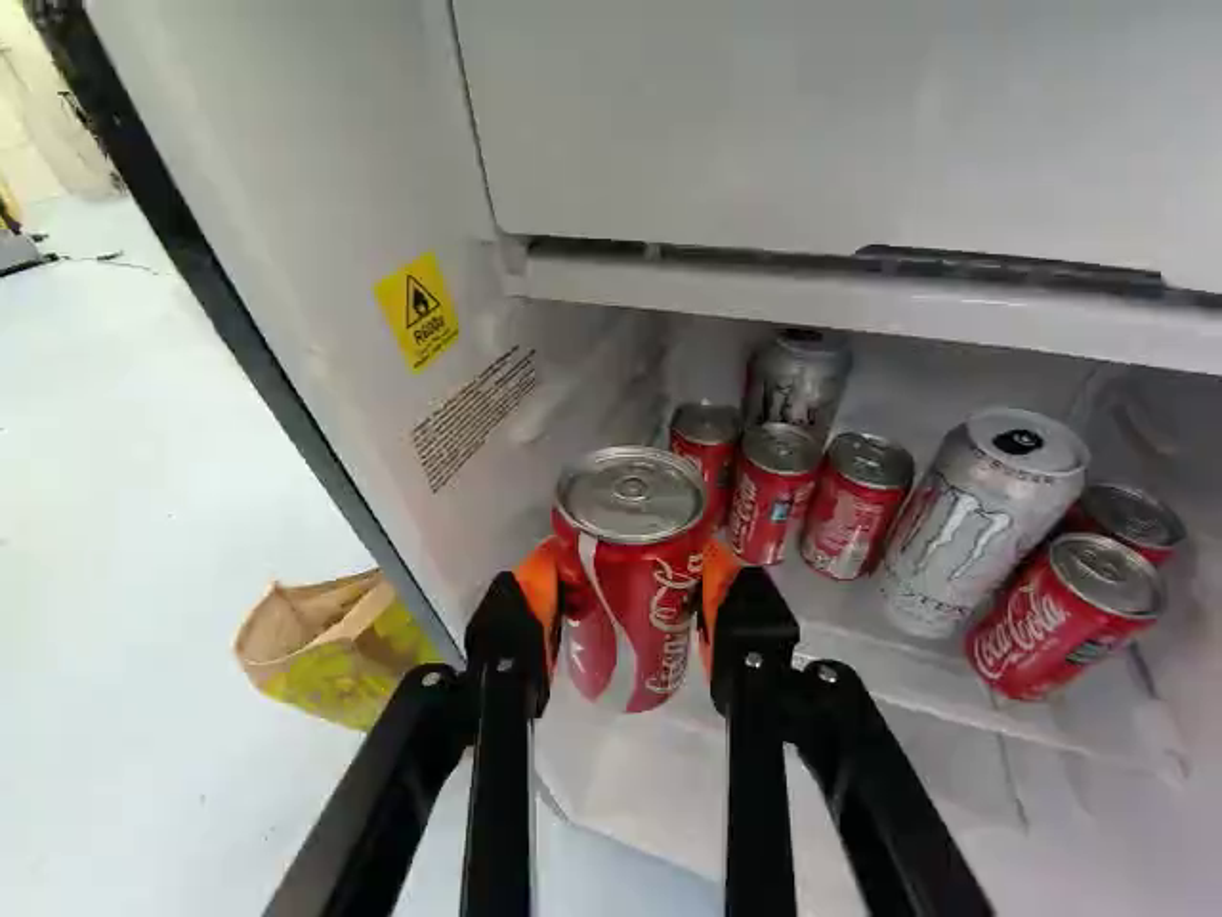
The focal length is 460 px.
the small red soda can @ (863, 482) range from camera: 29.0 cm
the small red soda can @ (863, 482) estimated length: 10.5 cm
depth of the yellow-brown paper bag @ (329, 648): 50.7 cm
